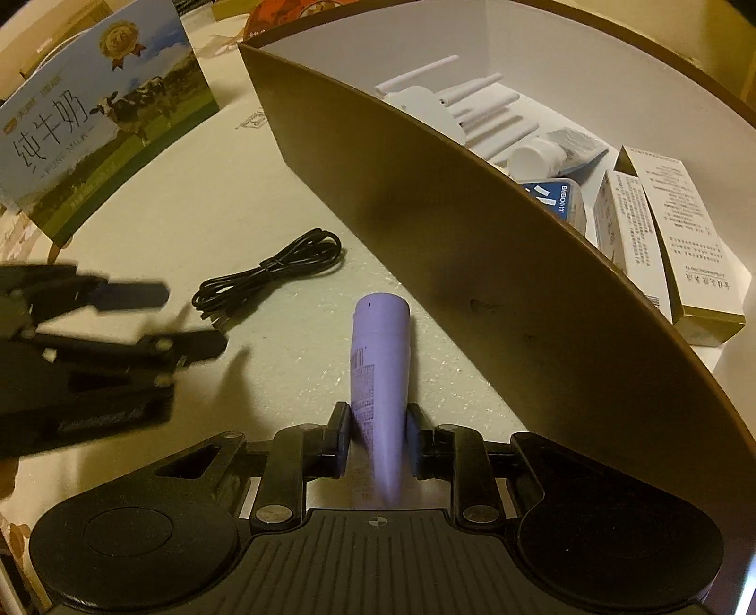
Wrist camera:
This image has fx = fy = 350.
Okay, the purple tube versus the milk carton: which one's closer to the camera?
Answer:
purple tube
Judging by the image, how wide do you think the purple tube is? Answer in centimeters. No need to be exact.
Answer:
2
